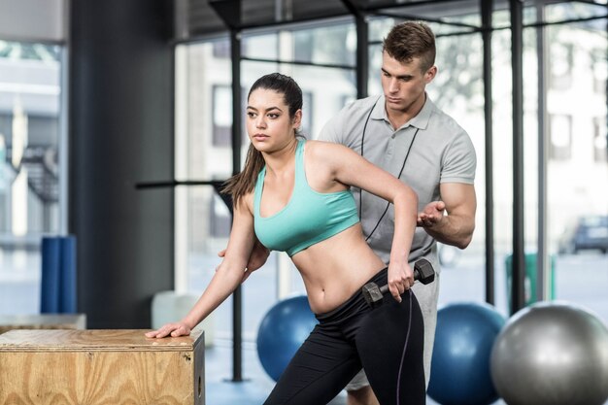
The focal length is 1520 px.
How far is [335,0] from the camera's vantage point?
10775 millimetres

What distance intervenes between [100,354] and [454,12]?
6.99 metres

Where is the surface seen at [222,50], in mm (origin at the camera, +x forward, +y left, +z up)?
(12514, 666, 1253)

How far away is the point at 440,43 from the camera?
1073 centimetres

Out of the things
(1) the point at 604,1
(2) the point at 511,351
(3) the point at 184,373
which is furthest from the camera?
(1) the point at 604,1

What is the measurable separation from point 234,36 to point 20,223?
3.50 meters

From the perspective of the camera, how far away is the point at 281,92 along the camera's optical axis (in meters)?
3.83

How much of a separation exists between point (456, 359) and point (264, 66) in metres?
5.16

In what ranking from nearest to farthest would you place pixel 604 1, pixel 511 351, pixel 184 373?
pixel 184 373 < pixel 511 351 < pixel 604 1

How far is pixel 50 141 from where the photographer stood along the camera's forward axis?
12.0 metres

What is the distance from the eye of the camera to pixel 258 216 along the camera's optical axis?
3875 mm

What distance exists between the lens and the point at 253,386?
30.2 ft

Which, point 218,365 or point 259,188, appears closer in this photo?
point 259,188

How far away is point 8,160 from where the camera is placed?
11955 millimetres

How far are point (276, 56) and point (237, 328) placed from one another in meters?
3.27

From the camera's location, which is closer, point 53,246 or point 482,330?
point 482,330

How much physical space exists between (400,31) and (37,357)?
4.14ft

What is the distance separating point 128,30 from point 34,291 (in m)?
2.28

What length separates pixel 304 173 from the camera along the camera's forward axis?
12.5 feet

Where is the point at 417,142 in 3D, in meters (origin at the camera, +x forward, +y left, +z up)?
(4.29, -0.32, 0.17)

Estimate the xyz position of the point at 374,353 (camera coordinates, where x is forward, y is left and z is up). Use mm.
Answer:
(3686, -170, -364)

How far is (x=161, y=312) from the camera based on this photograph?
11614mm

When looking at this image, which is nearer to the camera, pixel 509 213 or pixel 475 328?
pixel 475 328
